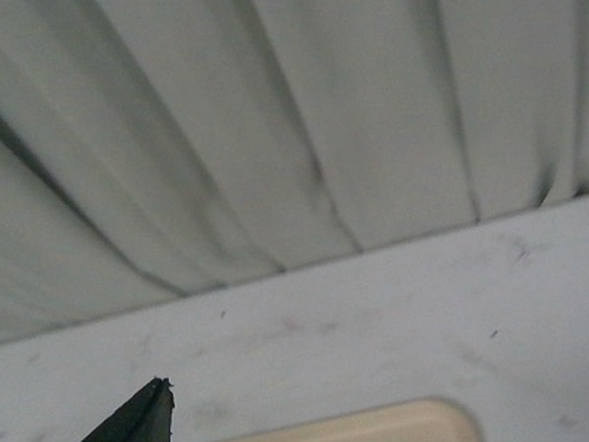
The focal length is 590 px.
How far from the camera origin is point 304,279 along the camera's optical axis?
0.51 metres

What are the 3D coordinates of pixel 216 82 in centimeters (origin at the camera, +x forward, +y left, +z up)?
(35.2, 4.5, 8.1)

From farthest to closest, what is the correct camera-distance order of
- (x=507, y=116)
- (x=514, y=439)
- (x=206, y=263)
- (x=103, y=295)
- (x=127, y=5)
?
(x=103, y=295)
(x=206, y=263)
(x=507, y=116)
(x=514, y=439)
(x=127, y=5)

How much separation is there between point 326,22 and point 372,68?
4.1 cm

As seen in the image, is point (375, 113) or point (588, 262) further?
point (588, 262)

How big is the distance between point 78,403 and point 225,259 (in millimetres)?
186

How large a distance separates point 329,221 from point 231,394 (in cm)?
15.6

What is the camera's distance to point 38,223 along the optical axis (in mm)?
460

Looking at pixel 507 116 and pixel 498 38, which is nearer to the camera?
pixel 498 38

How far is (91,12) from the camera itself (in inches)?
13.22

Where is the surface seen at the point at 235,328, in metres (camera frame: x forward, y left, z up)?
(0.507, 0.050, -0.093)

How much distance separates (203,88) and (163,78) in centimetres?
2.3

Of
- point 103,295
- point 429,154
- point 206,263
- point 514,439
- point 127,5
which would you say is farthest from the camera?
point 103,295

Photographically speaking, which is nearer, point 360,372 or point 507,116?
point 507,116

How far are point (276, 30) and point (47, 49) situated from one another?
0.13 metres

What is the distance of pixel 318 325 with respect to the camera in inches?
18.57

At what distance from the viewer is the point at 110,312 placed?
1.885 ft

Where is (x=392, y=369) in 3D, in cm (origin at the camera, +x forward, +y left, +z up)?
(41.3, -7.1, -10.7)

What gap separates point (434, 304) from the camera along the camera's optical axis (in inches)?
17.26

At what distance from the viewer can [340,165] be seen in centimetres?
40.2

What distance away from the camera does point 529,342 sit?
1.259 ft

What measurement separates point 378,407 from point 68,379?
1.026ft

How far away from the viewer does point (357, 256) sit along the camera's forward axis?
506 mm
